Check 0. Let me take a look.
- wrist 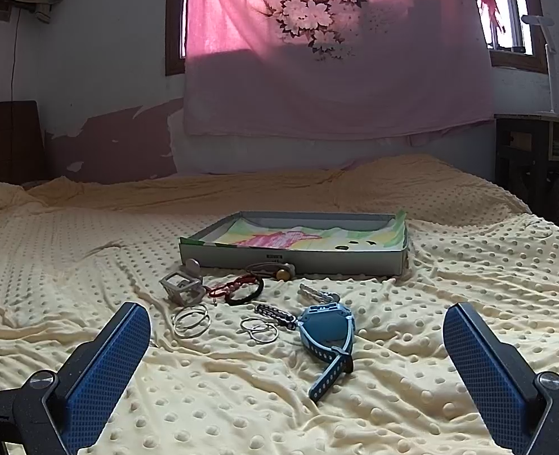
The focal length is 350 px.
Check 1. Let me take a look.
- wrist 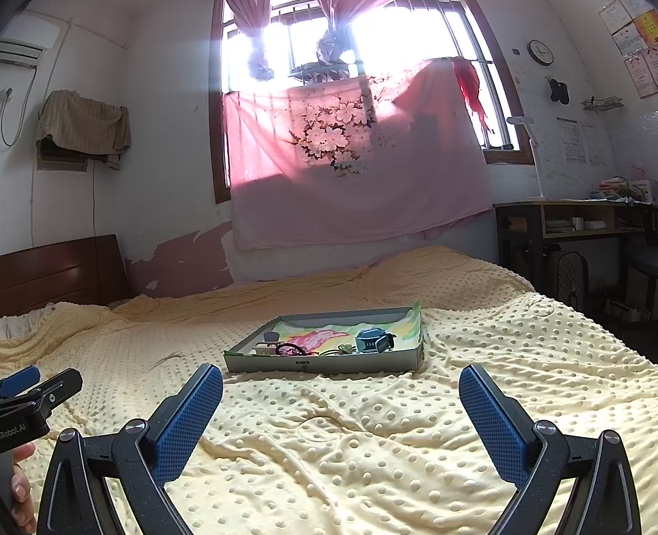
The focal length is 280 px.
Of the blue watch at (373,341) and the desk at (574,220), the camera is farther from the desk.
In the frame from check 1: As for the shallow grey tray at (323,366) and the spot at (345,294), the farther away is the spot at (345,294).
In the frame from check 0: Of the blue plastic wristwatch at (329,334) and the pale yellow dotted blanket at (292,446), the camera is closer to the pale yellow dotted blanket.
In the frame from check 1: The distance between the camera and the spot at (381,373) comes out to 0.38 metres.
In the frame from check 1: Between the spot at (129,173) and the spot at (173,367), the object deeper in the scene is the spot at (129,173).
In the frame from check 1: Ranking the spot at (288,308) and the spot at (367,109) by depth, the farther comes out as the spot at (367,109).
